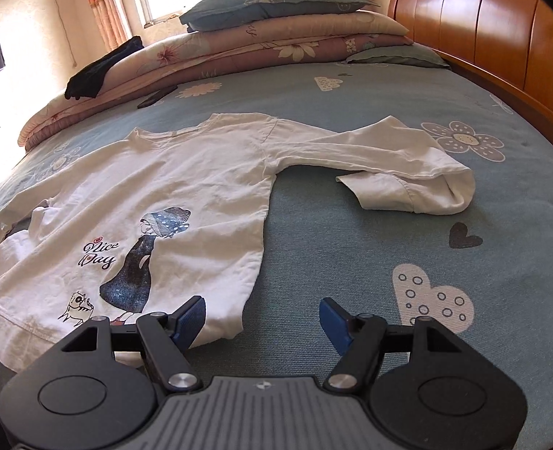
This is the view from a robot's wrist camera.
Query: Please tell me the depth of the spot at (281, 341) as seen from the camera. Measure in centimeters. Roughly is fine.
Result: Its depth is about 19 cm.
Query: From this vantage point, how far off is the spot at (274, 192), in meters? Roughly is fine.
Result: Somewhere near 0.31 m.
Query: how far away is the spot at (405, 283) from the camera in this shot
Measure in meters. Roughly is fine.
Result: Roughly 0.21 m.
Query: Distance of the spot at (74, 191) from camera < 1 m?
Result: Yes
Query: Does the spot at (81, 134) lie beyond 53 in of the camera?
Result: No
